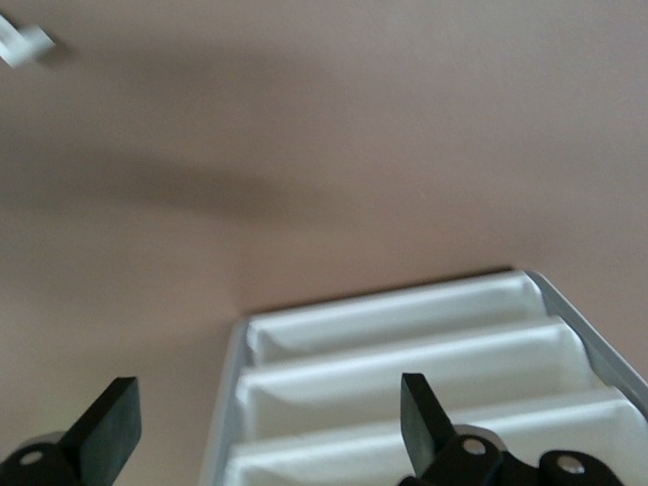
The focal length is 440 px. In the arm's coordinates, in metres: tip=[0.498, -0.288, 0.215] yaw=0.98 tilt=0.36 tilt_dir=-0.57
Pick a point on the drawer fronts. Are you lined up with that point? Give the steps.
Drawer fronts: pixel (389, 332)
Where the gripper would land: (284, 176)
Offset right in the image ≈ 0.089 m
Offset up in the image ≈ -0.138 m
Image right, in the arm's axes = (cos(yaw), sin(yaw)) = (cos(0.98), sin(0.98)) = (0.557, 0.830)
Image up, in the arm's axes = (-sin(yaw), cos(yaw)) = (-0.830, 0.557)
Move = offset right * image right + offset up * image up = 0.089 * (0.557, 0.830) + (-0.138) * (-0.830, 0.557) = (0.164, -0.003) m
Target = tip + move = (0.498, -0.288) + (0.164, -0.003) = (0.662, -0.291) m
Distance to move = sqrt(0.164^2 + (-0.003)^2) = 0.164 m
Lined up (within 0.02 m)? 0.164 >= 0.02, so no
